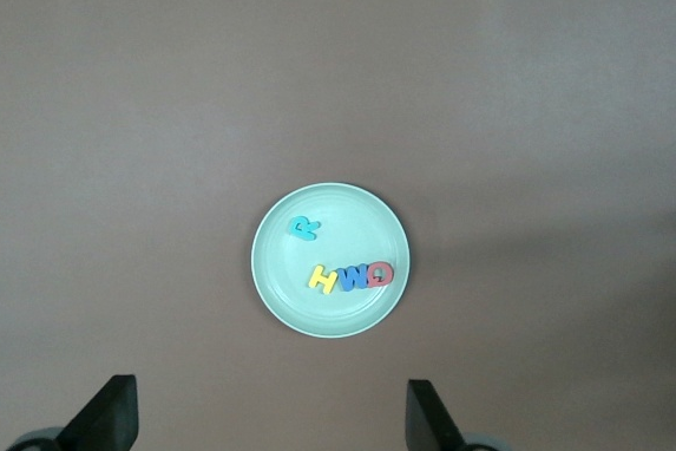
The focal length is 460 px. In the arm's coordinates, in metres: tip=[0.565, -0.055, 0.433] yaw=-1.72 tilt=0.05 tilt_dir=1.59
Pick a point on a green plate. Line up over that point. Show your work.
Green plate: pixel (360, 230)
Going straight down, the gripper lands at: (312, 244)
Offset right in the picture ≈ 0.062 m
Offset up in the picture ≈ 0.016 m
Picture right, in the arm's axes = (cos(yaw), sin(yaw)) = (cos(-1.72), sin(-1.72)) = (-0.149, -0.989)
Picture up, in the arm's axes = (-sin(yaw), cos(yaw)) = (0.989, -0.149)
Move = offset right × picture right + offset up × picture up = 0.062 × (-0.149, -0.989) + 0.016 × (0.989, -0.149) = (0.007, -0.064) m
New position = tip + move = (0.565, -0.055) + (0.007, -0.064) = (0.572, -0.119) m
Length of the move = √(0.007² + (-0.064)²) = 0.064 m
Lined up to begin with (within 0.02 m)? 0.064 ≥ 0.02, so no
